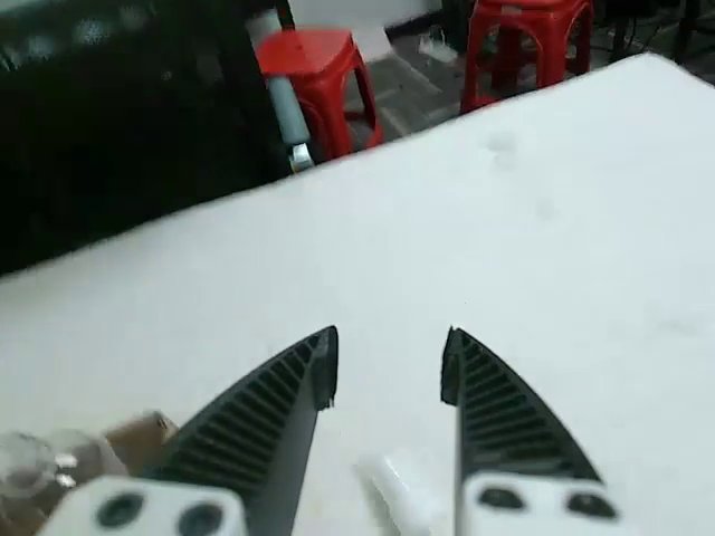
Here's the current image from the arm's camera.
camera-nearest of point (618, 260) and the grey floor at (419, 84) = point (618, 260)
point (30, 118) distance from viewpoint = 42.3 cm
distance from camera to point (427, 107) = 195.4 cm
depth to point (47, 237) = 52.6 cm
